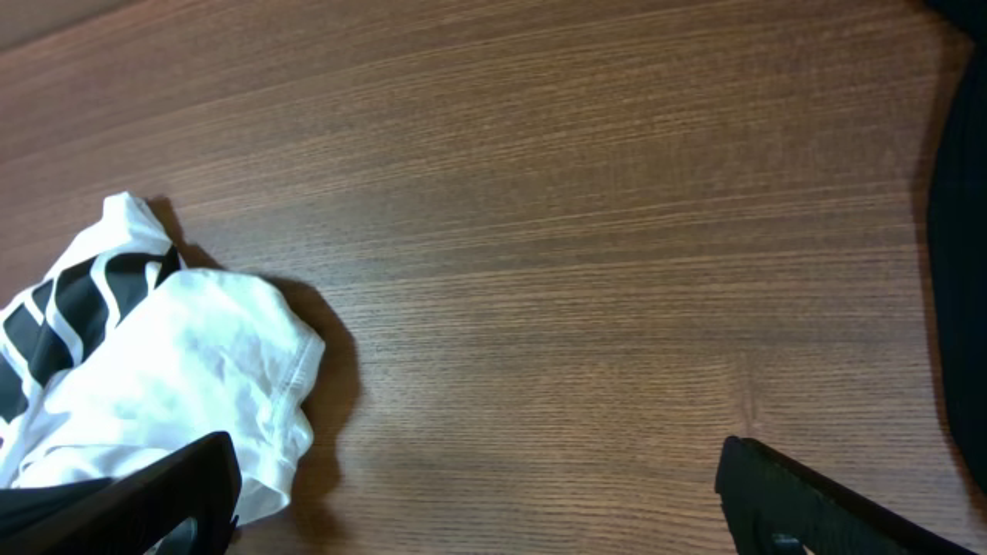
How far off is the fabric @ x=958, y=193 from the fingertips in each gripper direction? Reply in plain English. Answer: The gripper-frame move from the fingertips to the fabric @ x=958, y=193 is 7.4 in right, 0.7 in up and 4.9 in forward.
how far from the cloth @ x=162, y=353 are the gripper tips right now
Reply in plain English. Answer: Right now, the cloth @ x=162, y=353 is 9.2 in from the gripper tips.
